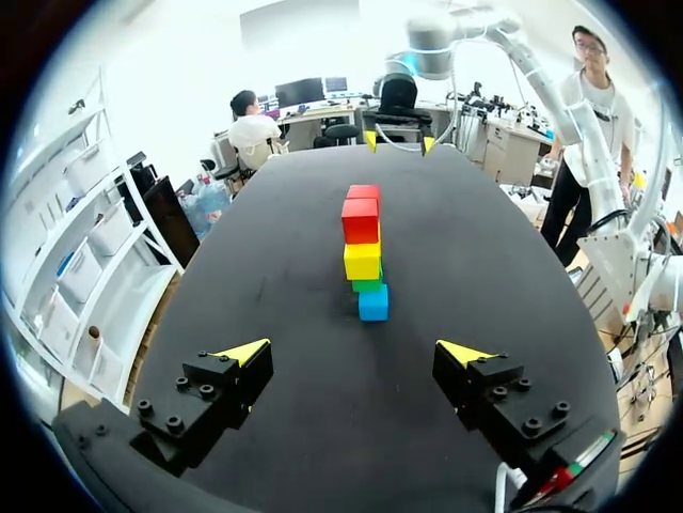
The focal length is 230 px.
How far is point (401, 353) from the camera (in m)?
0.214
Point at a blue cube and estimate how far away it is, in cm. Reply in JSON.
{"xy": [374, 304], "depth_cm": 22.6}
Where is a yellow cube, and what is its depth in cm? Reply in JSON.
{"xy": [361, 257], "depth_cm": 19.2}
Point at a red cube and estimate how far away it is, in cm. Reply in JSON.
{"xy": [359, 213], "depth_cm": 18.6}
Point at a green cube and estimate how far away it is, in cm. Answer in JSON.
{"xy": [361, 285], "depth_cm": 22.4}
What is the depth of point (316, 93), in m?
2.188
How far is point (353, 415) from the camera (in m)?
0.171
